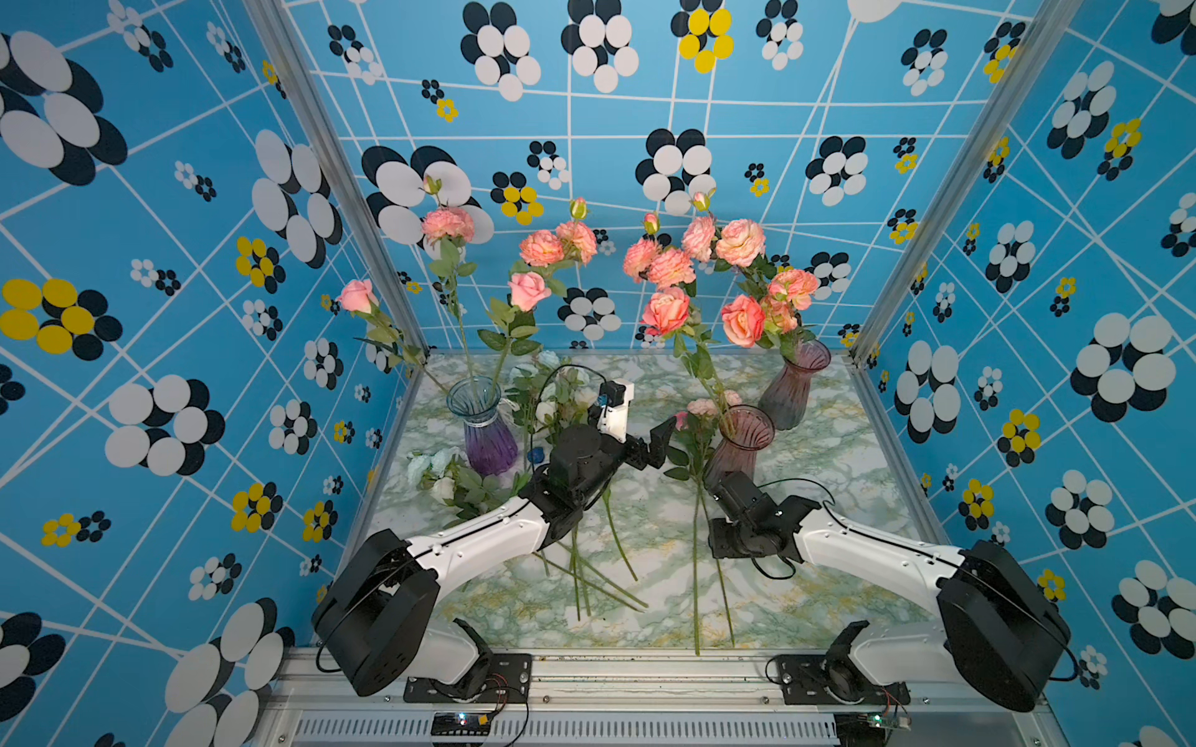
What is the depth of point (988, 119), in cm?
80.1
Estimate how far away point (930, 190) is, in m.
0.92
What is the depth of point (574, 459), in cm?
59.0
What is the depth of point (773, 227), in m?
0.99
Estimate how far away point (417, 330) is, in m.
1.22
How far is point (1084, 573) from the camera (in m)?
0.69
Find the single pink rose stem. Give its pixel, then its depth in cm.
(743, 317), 68.6 cm
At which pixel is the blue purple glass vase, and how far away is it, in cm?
(476, 399), 90.6 cm
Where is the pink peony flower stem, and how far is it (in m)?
(741, 241), 0.739 m
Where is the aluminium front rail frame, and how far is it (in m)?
(579, 700), 0.746 m
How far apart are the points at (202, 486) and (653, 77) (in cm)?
92.6
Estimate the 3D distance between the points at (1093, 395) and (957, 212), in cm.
44.8
